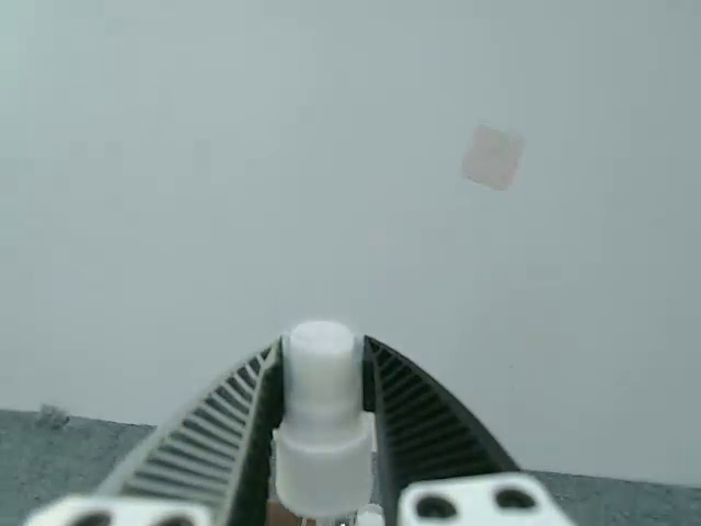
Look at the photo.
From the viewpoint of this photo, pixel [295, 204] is 57.9cm away.
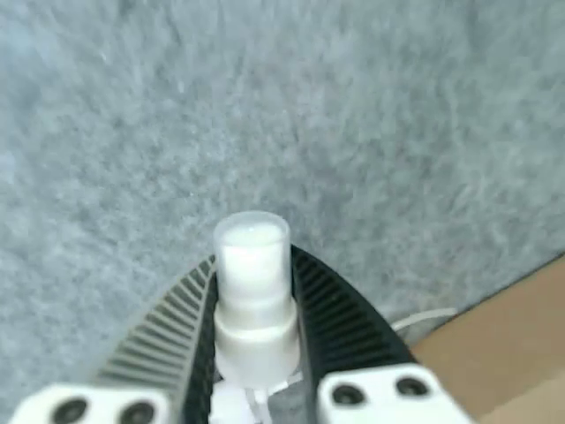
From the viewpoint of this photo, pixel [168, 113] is 14.6cm away.
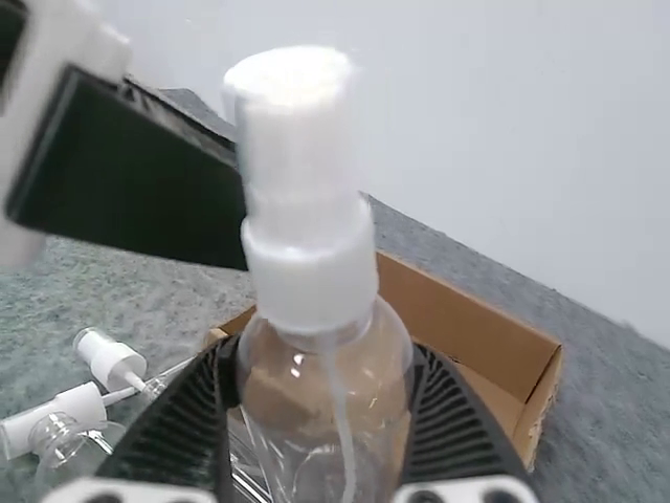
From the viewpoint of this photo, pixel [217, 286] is 35.6cm away.
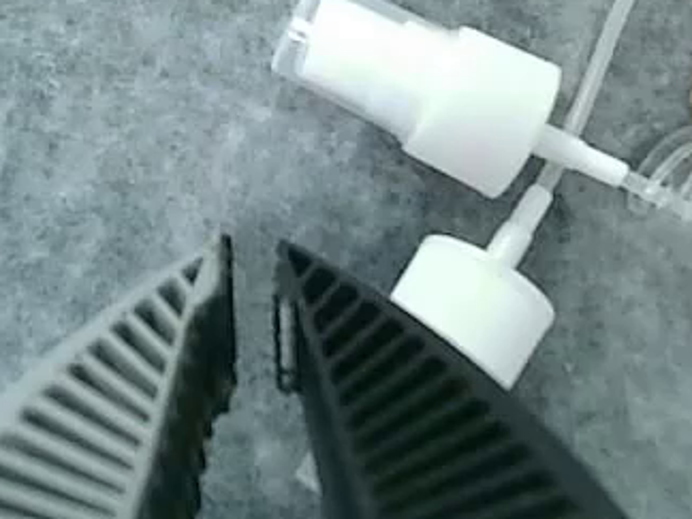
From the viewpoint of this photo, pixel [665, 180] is 16.8cm away.
